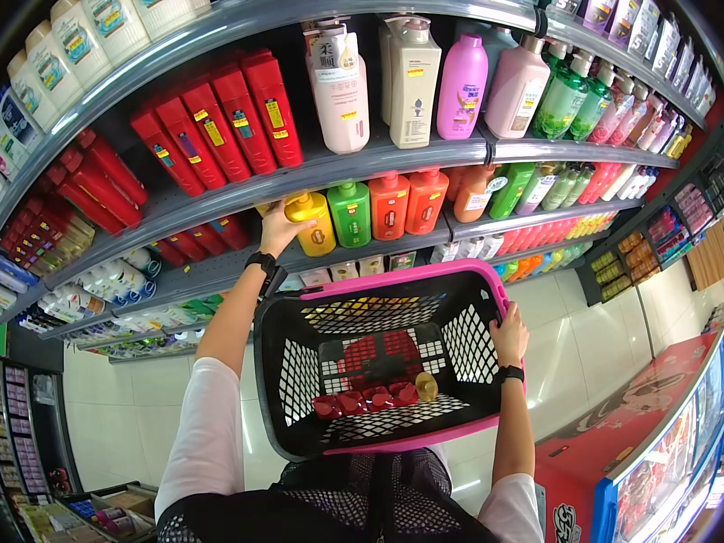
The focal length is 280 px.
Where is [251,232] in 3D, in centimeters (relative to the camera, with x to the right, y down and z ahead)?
(-32.9, -11.9, 77.4)

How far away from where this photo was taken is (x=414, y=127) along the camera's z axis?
38.9 centimetres

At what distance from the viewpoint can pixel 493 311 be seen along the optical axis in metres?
0.598

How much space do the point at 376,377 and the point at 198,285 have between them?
66.0 centimetres

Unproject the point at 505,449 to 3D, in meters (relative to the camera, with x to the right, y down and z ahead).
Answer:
(0.237, 0.287, 0.339)

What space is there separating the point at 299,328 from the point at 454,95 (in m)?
0.651

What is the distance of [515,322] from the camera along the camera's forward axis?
51.3cm

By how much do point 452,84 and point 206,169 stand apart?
44.0 cm

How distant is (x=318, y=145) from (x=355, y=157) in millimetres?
67

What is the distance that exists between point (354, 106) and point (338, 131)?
5.1cm

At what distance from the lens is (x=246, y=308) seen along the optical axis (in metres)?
0.410

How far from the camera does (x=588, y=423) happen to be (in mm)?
933

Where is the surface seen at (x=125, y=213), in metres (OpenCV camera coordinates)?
(-0.456, -0.117, 0.384)

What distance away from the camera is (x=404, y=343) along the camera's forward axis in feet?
3.163

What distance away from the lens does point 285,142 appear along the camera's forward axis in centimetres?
37.8

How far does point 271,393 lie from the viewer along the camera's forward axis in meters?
0.535

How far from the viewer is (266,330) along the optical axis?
567mm
